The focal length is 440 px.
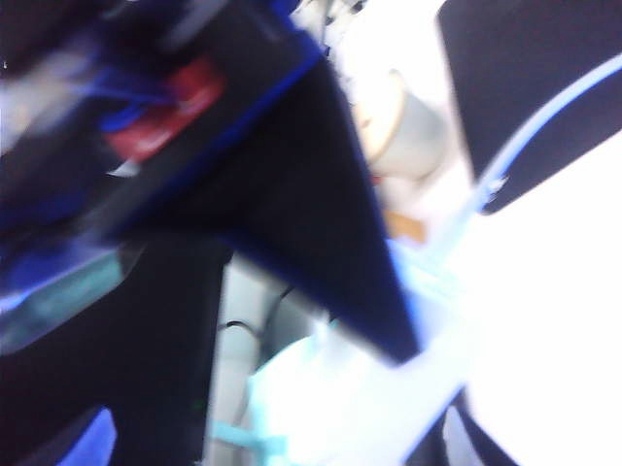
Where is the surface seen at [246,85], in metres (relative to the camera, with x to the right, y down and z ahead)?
(-0.013, -0.026, 0.079)

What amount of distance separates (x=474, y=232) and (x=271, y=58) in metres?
0.360

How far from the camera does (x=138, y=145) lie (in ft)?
0.265

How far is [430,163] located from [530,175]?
0.415 ft

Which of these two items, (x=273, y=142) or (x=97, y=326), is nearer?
(x=273, y=142)

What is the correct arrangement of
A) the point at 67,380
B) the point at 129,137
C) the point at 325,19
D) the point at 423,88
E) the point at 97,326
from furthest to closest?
the point at 325,19 > the point at 423,88 > the point at 97,326 > the point at 67,380 > the point at 129,137

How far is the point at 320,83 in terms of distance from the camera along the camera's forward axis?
86 mm

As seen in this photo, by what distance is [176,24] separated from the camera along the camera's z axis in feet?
0.235

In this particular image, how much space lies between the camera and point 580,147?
328 millimetres

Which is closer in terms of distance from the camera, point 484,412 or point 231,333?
point 484,412

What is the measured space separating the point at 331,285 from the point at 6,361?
1.018 ft

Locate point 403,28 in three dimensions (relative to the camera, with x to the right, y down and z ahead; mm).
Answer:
(118, -288, 620)

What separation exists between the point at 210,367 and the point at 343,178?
1.065 feet

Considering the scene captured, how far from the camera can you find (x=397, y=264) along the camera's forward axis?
0.112m

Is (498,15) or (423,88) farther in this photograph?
(423,88)

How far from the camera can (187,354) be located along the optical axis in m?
0.376

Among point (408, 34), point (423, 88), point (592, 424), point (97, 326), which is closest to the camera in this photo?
point (592, 424)

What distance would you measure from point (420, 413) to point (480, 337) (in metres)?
0.029

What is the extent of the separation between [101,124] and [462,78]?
462mm

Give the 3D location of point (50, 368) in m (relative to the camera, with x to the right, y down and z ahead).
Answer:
(-0.196, 0.098, 0.323)

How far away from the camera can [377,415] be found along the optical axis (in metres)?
0.130

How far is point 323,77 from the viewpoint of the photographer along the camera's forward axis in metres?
0.085

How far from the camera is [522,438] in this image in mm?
311
